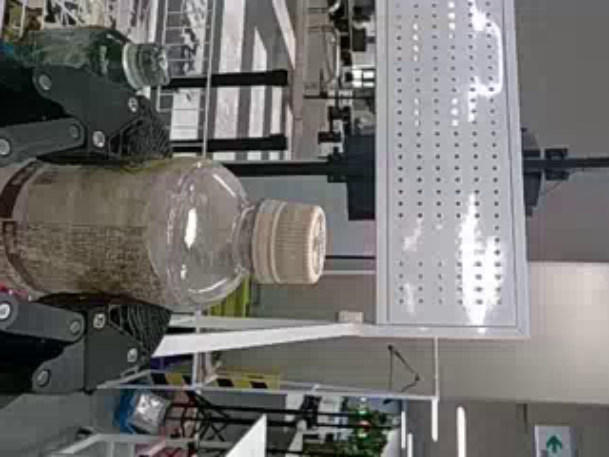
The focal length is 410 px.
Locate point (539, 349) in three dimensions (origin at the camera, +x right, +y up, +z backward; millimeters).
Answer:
(1159, -596, -1992)

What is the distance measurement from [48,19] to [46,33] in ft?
0.87

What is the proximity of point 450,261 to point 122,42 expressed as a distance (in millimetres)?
440

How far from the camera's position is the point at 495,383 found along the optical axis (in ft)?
6.57

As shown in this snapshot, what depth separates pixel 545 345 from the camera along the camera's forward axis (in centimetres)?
199.1

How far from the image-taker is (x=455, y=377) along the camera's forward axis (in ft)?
6.68

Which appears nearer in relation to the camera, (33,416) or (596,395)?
(33,416)

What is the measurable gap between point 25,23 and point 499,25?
2.159 feet

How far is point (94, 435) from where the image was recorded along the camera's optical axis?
1.75m

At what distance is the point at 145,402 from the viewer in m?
2.08

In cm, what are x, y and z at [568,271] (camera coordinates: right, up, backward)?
(132.9, -21.6, -203.2)

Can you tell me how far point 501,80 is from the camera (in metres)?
0.55

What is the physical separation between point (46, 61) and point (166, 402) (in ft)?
6.99

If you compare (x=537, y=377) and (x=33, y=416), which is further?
(x=537, y=377)

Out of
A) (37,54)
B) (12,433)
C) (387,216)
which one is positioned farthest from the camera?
(12,433)

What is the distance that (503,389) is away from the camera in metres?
1.99

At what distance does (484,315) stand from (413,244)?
12.4 cm

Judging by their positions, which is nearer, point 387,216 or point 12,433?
point 387,216

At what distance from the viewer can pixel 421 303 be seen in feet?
1.72

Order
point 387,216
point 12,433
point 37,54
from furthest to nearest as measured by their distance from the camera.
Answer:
point 12,433 → point 387,216 → point 37,54

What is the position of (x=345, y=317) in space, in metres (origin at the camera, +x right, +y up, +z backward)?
(0.215, -0.463, -2.160)

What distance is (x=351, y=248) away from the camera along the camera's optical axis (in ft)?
7.31

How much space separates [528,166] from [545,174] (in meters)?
0.07
